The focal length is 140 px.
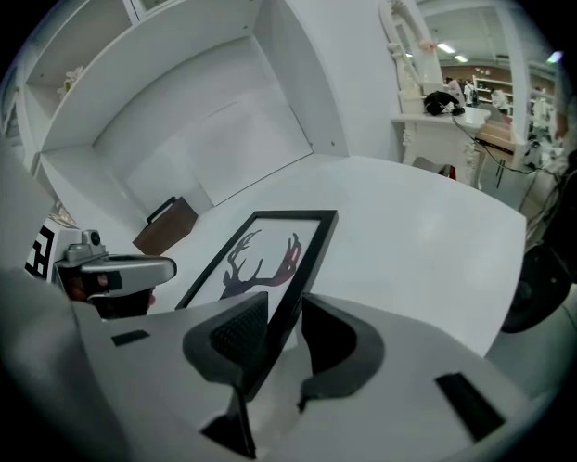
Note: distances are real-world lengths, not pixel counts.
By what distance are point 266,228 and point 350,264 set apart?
126 mm

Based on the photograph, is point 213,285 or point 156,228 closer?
point 213,285

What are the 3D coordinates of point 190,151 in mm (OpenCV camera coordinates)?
(-324, -260, 370)

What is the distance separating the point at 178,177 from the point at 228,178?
0.187 metres

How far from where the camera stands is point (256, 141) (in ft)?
1.352

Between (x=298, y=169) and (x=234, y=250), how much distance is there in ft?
0.994

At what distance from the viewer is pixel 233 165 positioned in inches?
16.62

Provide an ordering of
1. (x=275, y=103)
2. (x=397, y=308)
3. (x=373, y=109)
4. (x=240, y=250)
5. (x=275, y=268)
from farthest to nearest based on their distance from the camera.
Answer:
(x=373, y=109)
(x=275, y=103)
(x=240, y=250)
(x=275, y=268)
(x=397, y=308)

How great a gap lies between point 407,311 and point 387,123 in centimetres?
88.9

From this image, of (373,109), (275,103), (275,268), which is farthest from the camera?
(373,109)

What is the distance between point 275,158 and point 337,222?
37.8 cm

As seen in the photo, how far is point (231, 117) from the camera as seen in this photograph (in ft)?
1.184

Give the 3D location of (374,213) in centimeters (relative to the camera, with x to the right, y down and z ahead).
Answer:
(10.7, -2.1, 15.9)

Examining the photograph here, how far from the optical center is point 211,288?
0.161 m

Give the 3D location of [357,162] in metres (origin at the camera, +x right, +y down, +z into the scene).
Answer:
(0.156, -0.153, 0.279)

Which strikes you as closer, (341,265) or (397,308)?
(397,308)

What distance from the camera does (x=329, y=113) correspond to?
27.5 cm

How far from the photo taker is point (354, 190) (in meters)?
0.208

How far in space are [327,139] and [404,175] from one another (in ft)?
0.824

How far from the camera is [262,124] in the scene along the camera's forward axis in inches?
15.60

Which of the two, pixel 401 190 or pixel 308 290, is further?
pixel 401 190

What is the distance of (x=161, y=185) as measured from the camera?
1.275 ft

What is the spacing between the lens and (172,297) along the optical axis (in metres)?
0.197
